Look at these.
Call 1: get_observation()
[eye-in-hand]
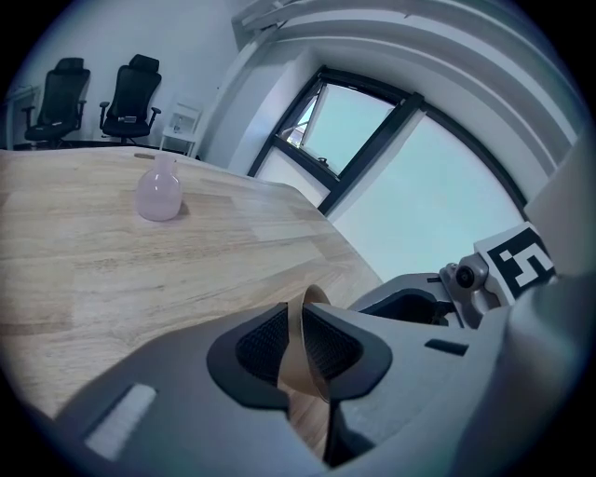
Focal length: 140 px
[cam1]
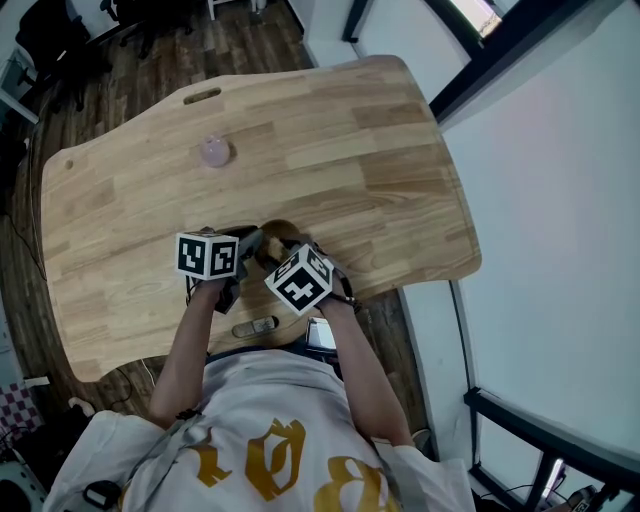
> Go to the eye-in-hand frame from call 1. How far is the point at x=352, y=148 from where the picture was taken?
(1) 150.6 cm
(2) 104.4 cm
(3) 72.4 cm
(2) 104.4 cm
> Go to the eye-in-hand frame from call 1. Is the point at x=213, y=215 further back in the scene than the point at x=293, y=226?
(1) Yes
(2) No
(2) No
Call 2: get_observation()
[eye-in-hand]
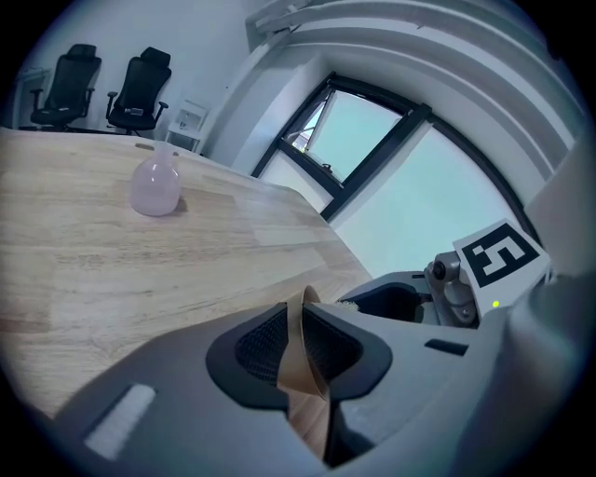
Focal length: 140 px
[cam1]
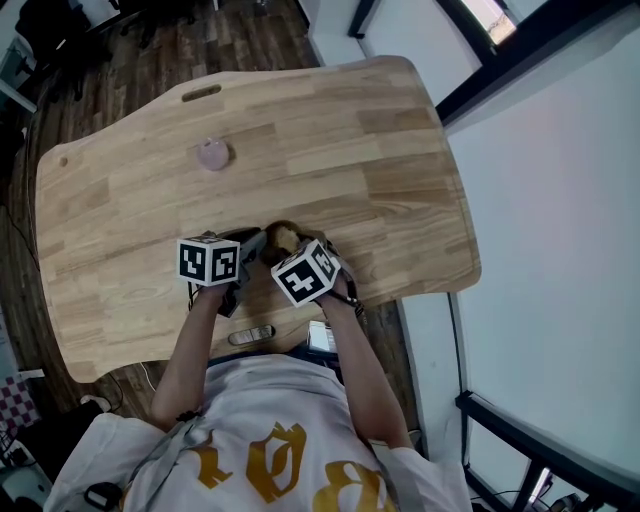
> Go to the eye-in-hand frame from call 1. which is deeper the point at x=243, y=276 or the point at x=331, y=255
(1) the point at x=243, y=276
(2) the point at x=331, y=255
(2) the point at x=331, y=255
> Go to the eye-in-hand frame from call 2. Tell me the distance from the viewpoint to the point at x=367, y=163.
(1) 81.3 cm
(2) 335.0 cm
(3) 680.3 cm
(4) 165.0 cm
(1) 81.3 cm
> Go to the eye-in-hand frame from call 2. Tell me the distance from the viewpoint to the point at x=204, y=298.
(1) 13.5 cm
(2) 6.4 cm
(1) 13.5 cm
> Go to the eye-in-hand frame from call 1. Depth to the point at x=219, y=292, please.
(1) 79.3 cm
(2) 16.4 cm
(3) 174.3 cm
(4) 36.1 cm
(2) 16.4 cm
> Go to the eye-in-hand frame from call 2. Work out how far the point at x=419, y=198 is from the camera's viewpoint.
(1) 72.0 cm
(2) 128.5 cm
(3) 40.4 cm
(1) 72.0 cm
